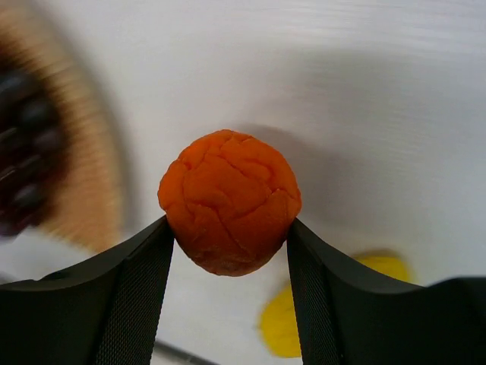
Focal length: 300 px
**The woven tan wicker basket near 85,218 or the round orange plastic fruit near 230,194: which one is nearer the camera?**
The round orange plastic fruit

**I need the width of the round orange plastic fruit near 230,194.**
5.8 centimeters

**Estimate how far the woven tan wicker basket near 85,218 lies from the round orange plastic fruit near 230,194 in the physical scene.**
20.6 centimeters

